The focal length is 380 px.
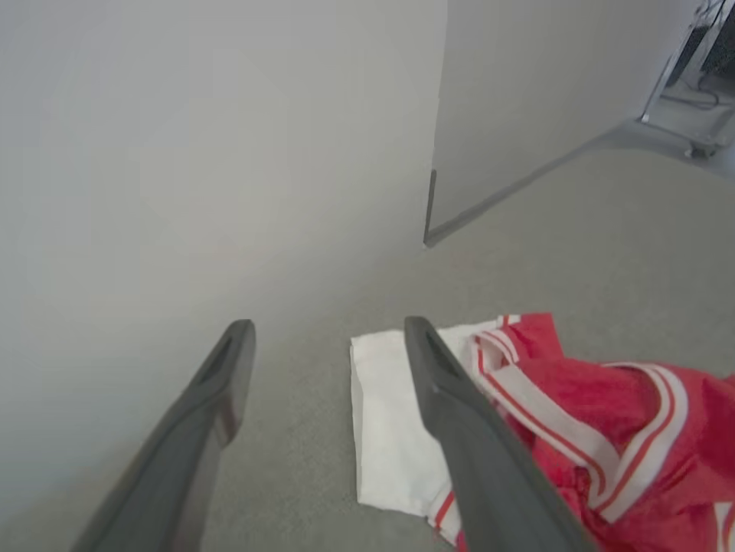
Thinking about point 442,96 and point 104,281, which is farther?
point 442,96

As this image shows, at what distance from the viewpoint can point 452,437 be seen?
0.075 m

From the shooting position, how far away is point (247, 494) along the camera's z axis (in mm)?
207

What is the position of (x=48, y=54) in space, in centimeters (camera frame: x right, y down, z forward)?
(-22.2, -15.5, 24.0)

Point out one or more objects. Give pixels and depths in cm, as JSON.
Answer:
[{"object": "wall", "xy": [75, 154], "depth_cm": 28.3}]

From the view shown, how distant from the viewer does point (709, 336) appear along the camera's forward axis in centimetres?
28.5

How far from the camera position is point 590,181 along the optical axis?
0.431 meters

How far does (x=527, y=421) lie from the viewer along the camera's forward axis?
20.4cm

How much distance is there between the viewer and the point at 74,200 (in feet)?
0.983

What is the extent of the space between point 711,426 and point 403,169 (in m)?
0.453

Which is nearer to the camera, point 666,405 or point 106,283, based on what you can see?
point 666,405

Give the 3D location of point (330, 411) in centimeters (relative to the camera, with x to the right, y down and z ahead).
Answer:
(-2.5, 9.0, 24.5)

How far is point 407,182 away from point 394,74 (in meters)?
0.161

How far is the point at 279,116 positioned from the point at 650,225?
38.1cm

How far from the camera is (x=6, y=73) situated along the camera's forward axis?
0.229 metres

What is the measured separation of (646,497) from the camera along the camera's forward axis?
0.163 meters

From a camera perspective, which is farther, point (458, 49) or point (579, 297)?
point (458, 49)

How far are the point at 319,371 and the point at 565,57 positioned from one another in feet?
2.485
